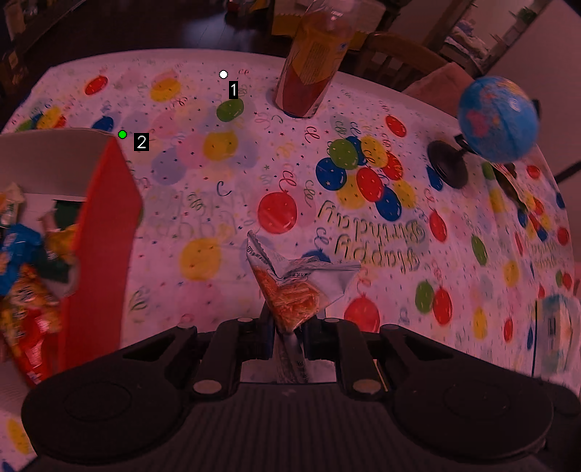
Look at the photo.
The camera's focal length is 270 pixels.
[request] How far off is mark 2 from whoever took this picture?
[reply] roughly 10.8 in
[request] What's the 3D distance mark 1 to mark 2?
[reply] roughly 6.9 in
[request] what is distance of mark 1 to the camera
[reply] roughly 13.6 in
